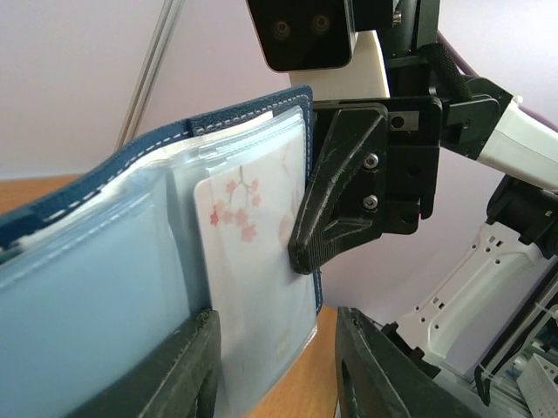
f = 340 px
<question>How much distance separates the camera from the spot at [482, 31]? Tell me briefly.</question>
<answer>The spot at [482, 31] has a depth from the camera of 0.597 meters.</answer>
<question>How much distance separates the camera from the spot at [344, 124]? Tell me briefly.</question>
<answer>The spot at [344, 124] has a depth from the camera of 0.148 meters.</answer>
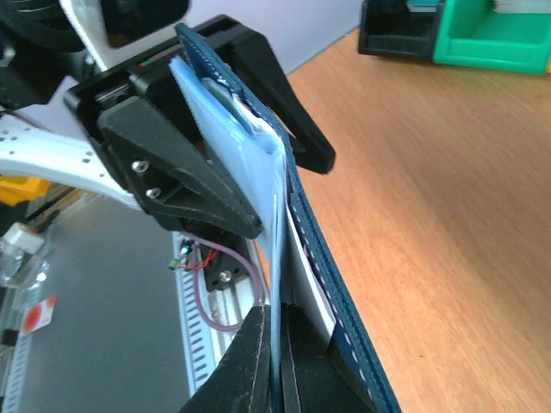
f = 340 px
<question>How much distance separates the camera from the spot at [153, 342]? Tell me briefly.</question>
<answer>The spot at [153, 342] has a depth from the camera of 0.462 meters.</answer>
<question>How much distance separates the camera from the spot at [331, 272]? Tell me briefly.</question>
<answer>The spot at [331, 272] has a depth from the camera of 0.080 meters.</answer>
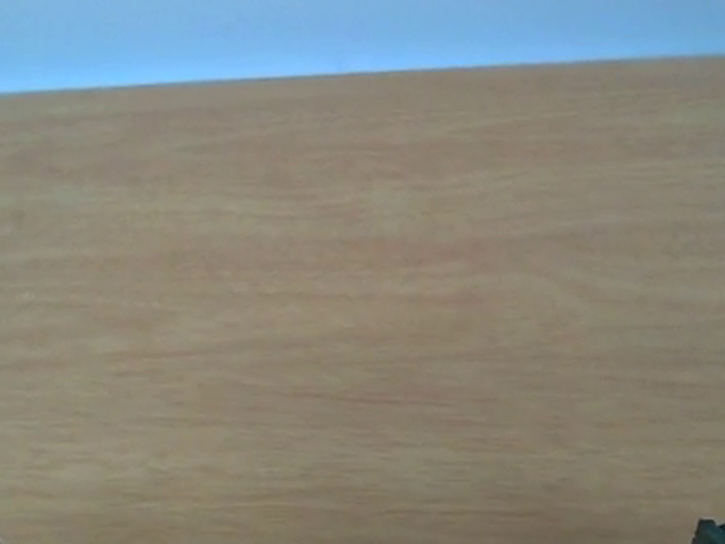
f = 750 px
<question>How much distance separates the camera from the spot at [410, 42]? Tell me briefly.</question>
<answer>The spot at [410, 42] has a depth from the camera of 0.429 meters.</answer>
<question>How much distance separates the camera from the spot at [129, 274]? Tell me briefly.</question>
<answer>The spot at [129, 274] has a depth from the camera of 0.281 meters.</answer>
